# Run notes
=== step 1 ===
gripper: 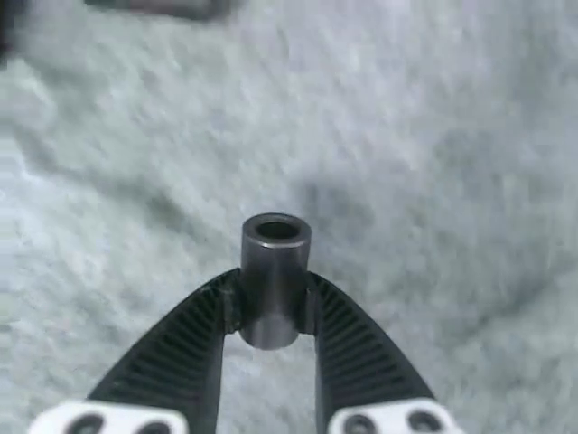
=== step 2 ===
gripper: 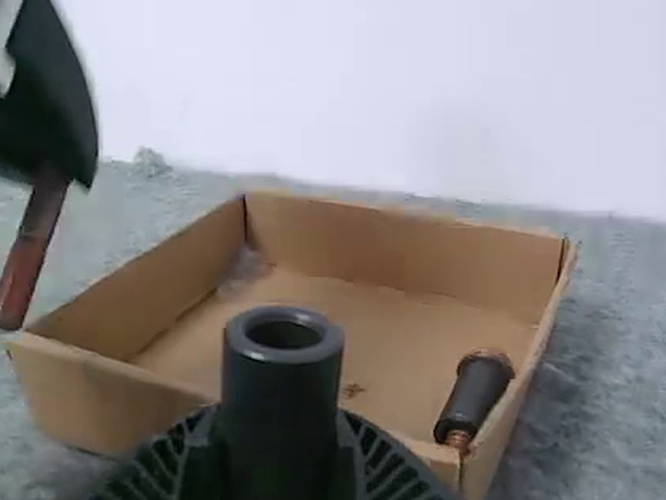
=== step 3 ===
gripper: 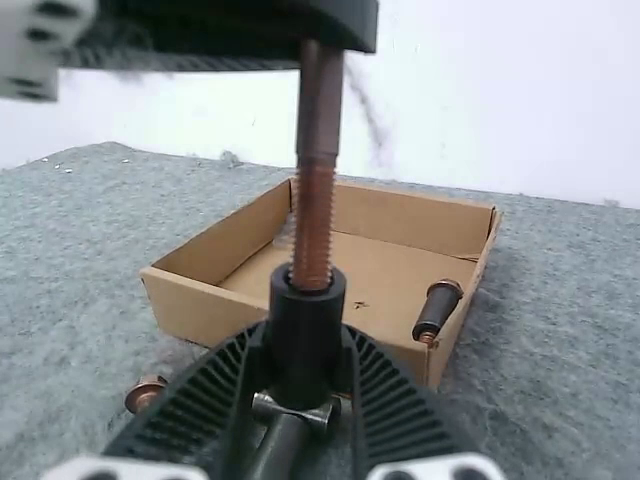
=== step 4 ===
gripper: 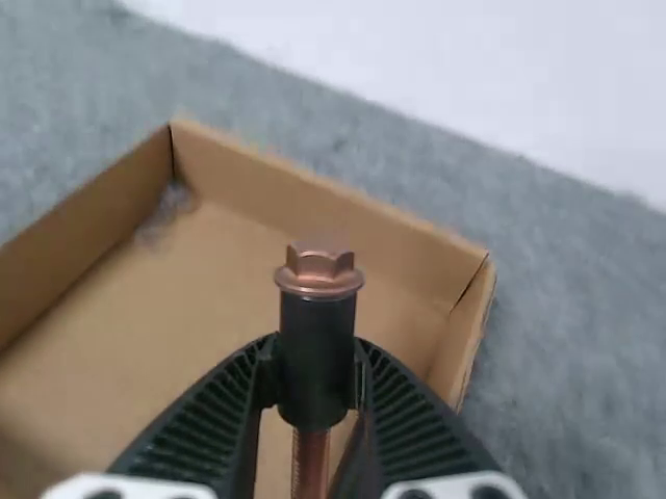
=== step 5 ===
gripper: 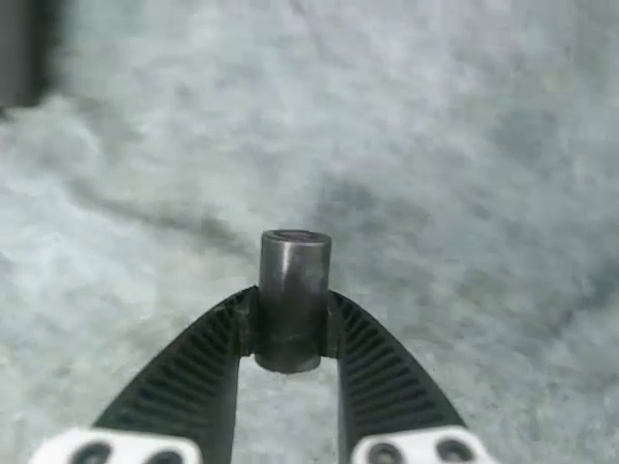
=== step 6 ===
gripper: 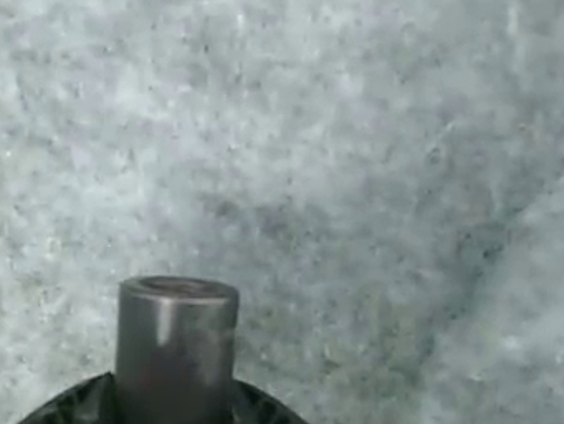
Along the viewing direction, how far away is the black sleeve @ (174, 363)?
107 mm
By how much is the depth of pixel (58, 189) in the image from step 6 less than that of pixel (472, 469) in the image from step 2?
38 mm
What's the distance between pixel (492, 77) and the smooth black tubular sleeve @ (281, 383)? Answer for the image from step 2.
346 mm
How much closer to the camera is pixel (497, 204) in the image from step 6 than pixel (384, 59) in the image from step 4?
156 mm
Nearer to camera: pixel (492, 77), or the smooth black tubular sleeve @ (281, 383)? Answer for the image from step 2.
The smooth black tubular sleeve @ (281, 383)
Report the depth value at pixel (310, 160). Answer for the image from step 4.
274 mm
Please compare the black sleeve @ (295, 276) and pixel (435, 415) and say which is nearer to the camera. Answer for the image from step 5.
Pixel (435, 415)
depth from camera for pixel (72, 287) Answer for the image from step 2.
354 mm
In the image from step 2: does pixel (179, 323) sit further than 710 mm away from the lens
No
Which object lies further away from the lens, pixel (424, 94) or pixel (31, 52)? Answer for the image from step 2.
Pixel (424, 94)
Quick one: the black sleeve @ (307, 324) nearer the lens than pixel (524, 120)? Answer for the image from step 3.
Yes
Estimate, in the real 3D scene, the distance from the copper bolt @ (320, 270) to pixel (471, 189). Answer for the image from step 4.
195 mm
